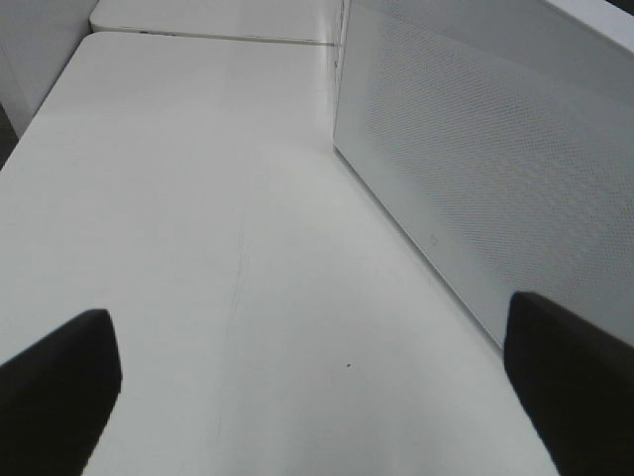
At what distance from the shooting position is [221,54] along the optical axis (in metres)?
0.722

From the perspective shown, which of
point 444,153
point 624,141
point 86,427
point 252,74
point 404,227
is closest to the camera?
point 86,427

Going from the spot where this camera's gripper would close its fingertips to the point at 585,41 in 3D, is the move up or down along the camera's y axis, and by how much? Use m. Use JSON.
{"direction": "up", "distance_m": 0.122}

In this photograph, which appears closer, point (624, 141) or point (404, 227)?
point (624, 141)

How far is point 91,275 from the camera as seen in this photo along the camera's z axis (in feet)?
1.450

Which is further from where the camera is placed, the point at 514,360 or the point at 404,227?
the point at 404,227

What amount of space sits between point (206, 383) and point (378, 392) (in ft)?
0.430

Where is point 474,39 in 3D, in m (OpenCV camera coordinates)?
(0.106, -0.118, 0.327)

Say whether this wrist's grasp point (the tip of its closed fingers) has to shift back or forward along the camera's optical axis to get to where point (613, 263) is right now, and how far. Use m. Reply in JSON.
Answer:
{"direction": "forward", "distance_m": 0.159}

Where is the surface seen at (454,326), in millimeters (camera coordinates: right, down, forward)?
(117, 93, 413)

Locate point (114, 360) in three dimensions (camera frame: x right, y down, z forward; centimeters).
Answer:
(-4.9, 3.5, 11.9)

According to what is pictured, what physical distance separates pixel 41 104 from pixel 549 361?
2.360 ft

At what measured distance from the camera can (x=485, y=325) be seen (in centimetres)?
41.4

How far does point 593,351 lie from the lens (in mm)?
90

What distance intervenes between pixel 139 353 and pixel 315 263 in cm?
16.8

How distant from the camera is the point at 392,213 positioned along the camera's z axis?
500 mm

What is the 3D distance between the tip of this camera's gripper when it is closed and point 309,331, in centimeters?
29.2

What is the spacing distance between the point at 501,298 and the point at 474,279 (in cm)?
3.6

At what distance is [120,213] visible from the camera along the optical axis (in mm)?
496

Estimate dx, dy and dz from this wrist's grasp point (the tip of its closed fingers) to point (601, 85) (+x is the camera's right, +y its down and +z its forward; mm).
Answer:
(147, -99, 133)

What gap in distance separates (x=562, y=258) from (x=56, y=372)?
0.990 ft

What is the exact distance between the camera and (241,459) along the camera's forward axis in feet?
1.103

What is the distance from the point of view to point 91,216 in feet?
1.614

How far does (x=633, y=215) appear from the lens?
0.853ft

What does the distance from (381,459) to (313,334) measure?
106 mm

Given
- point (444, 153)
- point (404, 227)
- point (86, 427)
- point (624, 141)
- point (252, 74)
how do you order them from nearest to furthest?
point (86, 427)
point (624, 141)
point (444, 153)
point (404, 227)
point (252, 74)

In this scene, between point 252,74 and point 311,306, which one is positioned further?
point 252,74
